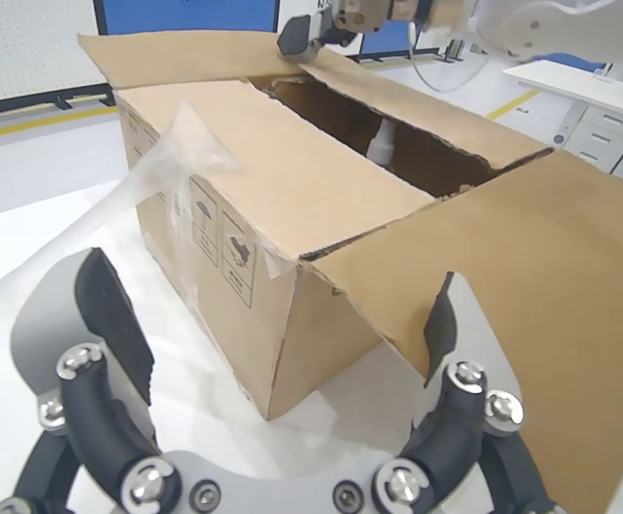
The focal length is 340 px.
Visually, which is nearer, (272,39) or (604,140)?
(272,39)

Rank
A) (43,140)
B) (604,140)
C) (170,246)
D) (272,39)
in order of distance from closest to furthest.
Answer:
(170,246)
(272,39)
(43,140)
(604,140)

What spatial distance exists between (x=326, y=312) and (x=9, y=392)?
24.3cm

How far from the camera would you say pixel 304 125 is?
261 mm

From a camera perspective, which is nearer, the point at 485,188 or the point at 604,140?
the point at 485,188

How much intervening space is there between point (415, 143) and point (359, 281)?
0.745 ft

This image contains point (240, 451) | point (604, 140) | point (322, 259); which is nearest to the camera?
point (322, 259)

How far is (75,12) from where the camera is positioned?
172.5 cm

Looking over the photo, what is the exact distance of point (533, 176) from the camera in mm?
249

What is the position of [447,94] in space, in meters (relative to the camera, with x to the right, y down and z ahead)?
(1.398, -1.680, 3.606)

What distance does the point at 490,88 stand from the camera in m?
4.099

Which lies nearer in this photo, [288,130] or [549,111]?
[288,130]

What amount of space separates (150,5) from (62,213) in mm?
2380

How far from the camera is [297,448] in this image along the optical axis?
0.784ft

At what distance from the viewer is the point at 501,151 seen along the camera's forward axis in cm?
27.1

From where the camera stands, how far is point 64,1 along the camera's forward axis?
1658 millimetres

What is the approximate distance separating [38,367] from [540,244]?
0.225m

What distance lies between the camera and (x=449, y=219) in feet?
0.627

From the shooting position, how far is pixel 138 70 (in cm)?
27.1

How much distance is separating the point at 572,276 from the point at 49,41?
2524 mm

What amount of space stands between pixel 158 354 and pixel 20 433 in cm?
10.5

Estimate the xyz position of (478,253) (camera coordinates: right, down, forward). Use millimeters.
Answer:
(83, -2, 177)

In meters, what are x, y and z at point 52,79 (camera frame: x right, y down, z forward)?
(-1.524, -1.058, 1.812)
